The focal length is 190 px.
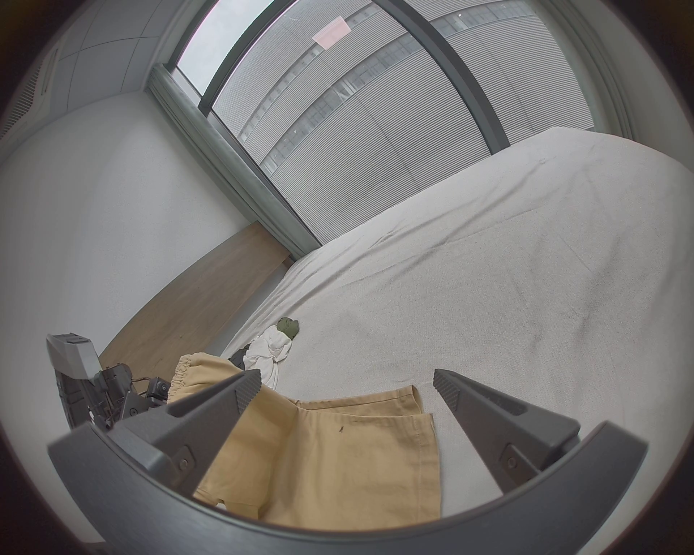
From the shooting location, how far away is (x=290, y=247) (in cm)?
145.2

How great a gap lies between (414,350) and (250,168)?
58.17 inches

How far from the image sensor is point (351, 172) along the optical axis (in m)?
1.121

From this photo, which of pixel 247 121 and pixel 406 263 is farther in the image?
pixel 247 121

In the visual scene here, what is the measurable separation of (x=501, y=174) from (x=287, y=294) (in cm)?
102.7

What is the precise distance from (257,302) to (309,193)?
854mm

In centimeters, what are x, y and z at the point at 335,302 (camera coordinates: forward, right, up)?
(53.0, -3.0, -7.0)

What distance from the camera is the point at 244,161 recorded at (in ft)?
3.793

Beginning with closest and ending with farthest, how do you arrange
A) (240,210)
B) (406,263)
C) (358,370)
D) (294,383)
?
1. (358,370)
2. (294,383)
3. (406,263)
4. (240,210)

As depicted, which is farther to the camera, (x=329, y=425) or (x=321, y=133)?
(x=321, y=133)

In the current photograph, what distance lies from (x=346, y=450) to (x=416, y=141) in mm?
1296

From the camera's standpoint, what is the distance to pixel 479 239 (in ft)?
1.100

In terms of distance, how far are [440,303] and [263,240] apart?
137.9cm

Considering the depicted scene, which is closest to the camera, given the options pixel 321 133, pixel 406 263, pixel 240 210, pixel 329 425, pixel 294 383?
pixel 329 425

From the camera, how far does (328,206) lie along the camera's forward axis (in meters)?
1.308

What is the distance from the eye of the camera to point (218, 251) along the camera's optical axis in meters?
1.074

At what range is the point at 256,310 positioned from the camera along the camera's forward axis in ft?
3.440

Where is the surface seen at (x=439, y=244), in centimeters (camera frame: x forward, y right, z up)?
(41.7, 22.3, 8.1)

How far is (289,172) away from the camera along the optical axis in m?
1.232

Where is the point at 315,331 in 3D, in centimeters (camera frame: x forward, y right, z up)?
(48.1, -8.3, -14.2)

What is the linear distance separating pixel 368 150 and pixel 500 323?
1175 millimetres

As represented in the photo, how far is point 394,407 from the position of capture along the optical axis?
0.197 m

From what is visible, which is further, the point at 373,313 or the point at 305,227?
the point at 305,227
